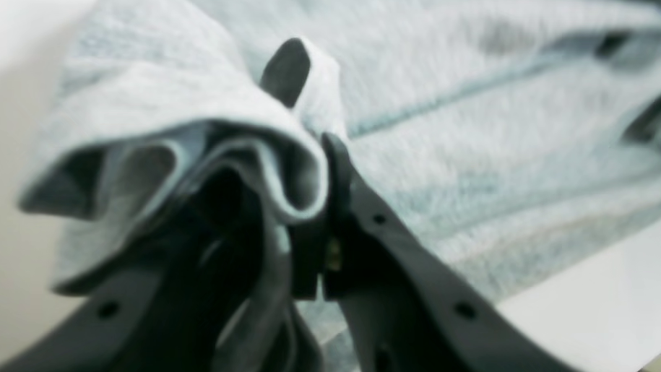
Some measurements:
Q: What's the range from the camera to point (426, 6)? Reply in plain English.
A: In this image, the depth of point (426, 6) is roughly 7.7 inches.
Q: Quick check: how far is point (32, 239) from point (282, 28)? Reply in plain English.
A: A straight line from point (32, 239) to point (282, 28) would be 5.8 inches long.
Q: Report the depth value at point (23, 339). Reply in plain English.
A: The distance between the lens and point (23, 339) is 6.2 inches.
